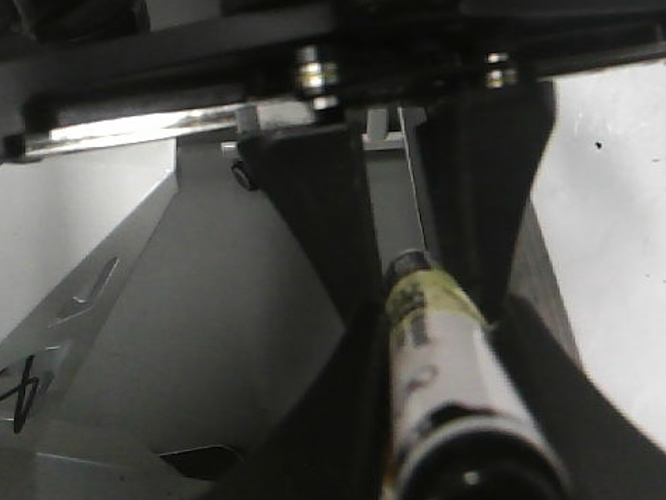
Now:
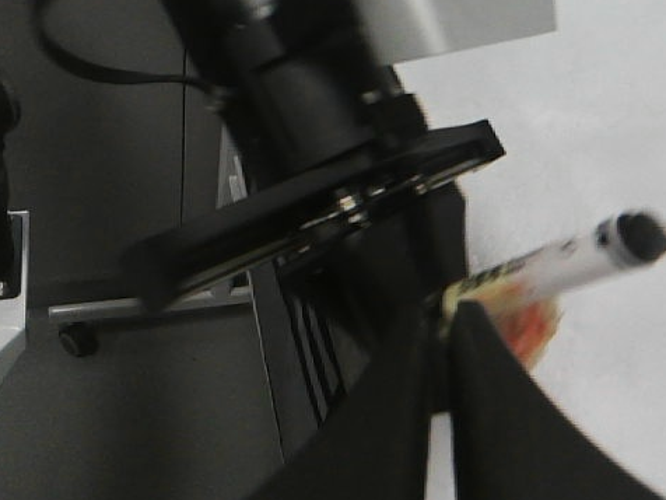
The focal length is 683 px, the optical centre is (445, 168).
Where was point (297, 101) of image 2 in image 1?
moved
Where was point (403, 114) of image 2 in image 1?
moved
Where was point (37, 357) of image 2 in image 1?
[214, 187]
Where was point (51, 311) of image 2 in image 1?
[223, 147]
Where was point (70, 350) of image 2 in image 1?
[243, 184]
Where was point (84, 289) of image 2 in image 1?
hidden
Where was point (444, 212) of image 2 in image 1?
moved
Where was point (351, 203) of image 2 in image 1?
moved
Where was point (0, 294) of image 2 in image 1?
hidden
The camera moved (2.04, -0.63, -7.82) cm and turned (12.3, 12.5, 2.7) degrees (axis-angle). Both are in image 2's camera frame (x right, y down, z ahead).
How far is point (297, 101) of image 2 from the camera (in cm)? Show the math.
Same point in image 1: it moved, so can't triangulate
Depth by eye ≈ 22.5 cm
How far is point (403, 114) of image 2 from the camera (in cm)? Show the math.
Same point in image 1: it moved, so can't triangulate
Depth by eye ≈ 23.9 cm
